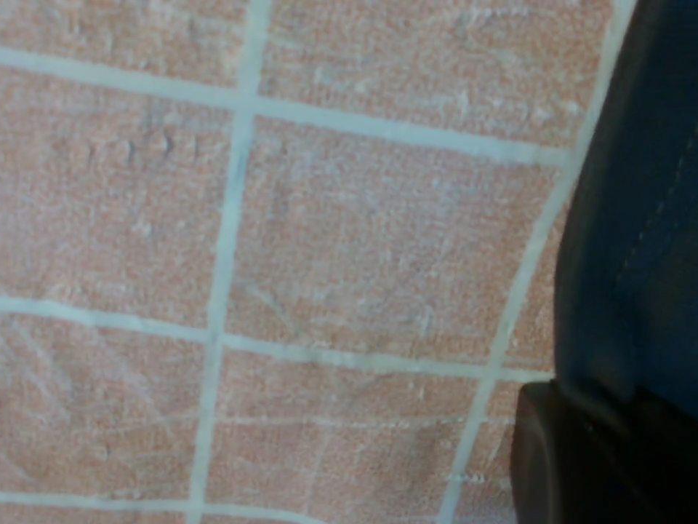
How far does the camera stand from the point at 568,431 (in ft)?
0.321

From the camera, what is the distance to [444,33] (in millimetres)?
91

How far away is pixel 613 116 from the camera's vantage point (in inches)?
3.79

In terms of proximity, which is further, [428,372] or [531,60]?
[428,372]

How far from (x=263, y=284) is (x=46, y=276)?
0.111ft

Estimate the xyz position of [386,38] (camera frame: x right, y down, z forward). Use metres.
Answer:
(0.005, -0.030, 0.091)

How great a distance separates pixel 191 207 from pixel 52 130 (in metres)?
0.022

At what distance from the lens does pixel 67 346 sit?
0.108 m

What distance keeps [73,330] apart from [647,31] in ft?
0.318

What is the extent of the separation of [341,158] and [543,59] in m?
0.031

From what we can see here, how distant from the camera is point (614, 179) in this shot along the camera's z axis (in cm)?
10.0

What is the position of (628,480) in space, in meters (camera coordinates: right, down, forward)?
(0.037, 0.029, 0.088)

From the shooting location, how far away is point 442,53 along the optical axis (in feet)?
0.302

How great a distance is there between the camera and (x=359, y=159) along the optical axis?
0.097m

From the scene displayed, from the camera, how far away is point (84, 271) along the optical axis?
102 millimetres

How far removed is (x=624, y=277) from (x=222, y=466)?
7.7 centimetres

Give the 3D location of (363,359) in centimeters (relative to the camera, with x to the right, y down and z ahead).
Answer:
(0.2, 1.7, 11.2)

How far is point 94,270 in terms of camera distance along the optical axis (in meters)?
0.102
